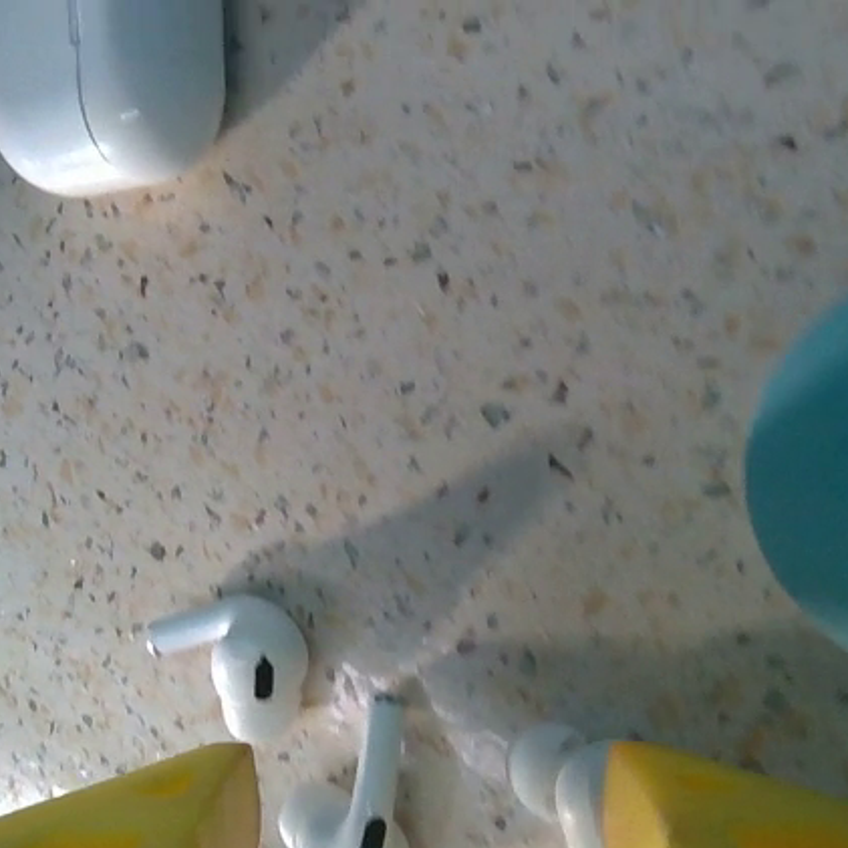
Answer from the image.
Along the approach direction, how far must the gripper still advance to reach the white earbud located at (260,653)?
0.028 metres
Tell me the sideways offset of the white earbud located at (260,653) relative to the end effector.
0.025 metres left
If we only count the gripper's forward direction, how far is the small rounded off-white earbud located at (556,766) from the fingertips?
0.017 metres
